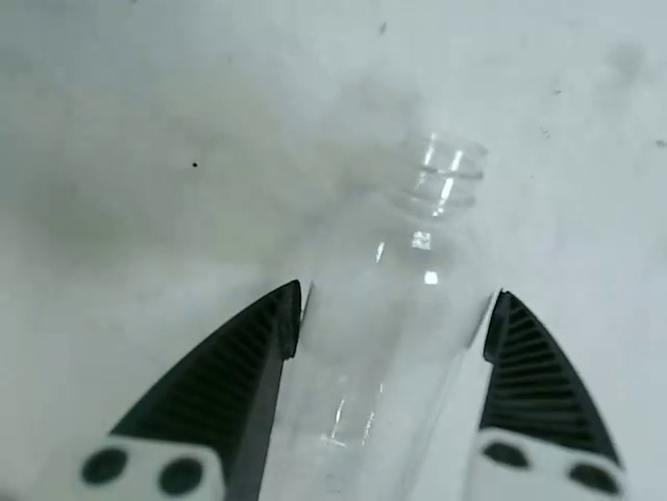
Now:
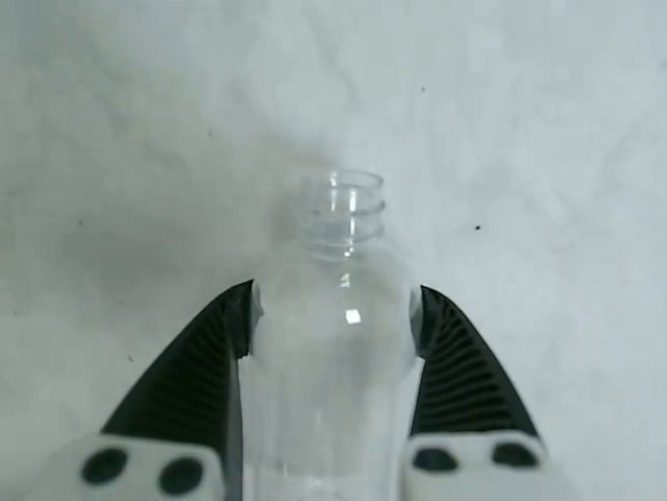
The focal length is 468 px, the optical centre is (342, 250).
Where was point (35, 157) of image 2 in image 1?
out of view
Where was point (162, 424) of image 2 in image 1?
on the gripper
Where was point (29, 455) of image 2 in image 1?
out of view
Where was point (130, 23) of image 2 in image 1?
out of view
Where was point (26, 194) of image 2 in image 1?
out of view
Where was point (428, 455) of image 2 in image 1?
on the gripper
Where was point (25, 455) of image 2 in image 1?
out of view
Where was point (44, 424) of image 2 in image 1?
out of view
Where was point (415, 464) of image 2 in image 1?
on the gripper
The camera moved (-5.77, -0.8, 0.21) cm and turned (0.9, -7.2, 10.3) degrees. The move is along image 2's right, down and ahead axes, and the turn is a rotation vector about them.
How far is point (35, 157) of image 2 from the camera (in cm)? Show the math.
In image 1: out of view, so can't triangulate
Depth by eye ≈ 12.5 cm
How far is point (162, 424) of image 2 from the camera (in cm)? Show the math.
In image 1: it moves with the camera, so can't triangulate
Depth by eye ≈ 8.6 cm
